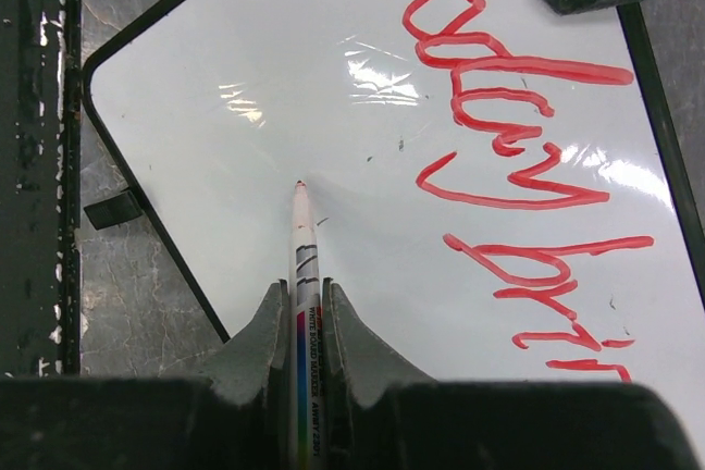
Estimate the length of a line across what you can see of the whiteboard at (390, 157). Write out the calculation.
True size ≈ 24.8 cm
Edge pixels: (94, 59), (687, 257)
Size in pixels = √((687 − 94)² + (257 − 59)²) = 625 px
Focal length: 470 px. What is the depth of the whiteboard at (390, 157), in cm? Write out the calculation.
Distance = focal length × true size ÷ size in pixels = 470 × 24.8 ÷ 625 = 18.6 cm
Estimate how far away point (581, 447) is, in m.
0.030
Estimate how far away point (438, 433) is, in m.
0.031
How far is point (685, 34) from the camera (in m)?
0.376
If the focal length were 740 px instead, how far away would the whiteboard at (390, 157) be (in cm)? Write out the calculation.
Distance = focal length × true size ÷ size in pixels = 740 × 24.8 ÷ 625 = 29.4 cm
